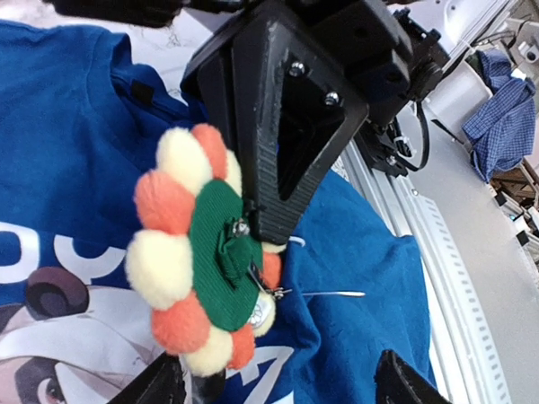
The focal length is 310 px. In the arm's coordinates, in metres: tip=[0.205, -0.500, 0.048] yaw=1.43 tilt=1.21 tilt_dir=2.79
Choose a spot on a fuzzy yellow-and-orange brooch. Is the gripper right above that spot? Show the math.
Fuzzy yellow-and-orange brooch: at (207, 280)
Going straight down, the gripper lands at: (256, 377)
Offset right in the picture ≈ -0.035 m
Offset up in the picture ≈ 0.011 m
Picture right, in the arm's axes = (cos(yaw), sin(yaw)) = (cos(1.43), sin(1.43)) = (0.140, 0.990)
Picture up, in the arm's axes = (-sin(yaw), cos(yaw)) = (-0.990, 0.140)
Move = offset right × picture right + offset up × picture up = -0.035 × (0.140, 0.990) + 0.011 × (-0.990, 0.140) = (-0.016, -0.033) m
New position = tip + move = (0.205, -0.500) + (-0.016, -0.033) = (0.189, -0.533) m
Distance to move = √((-0.016)² + (-0.033)²) = 0.037 m
Lined up (within 0.02 m)? 0.037 ≥ 0.02, so no
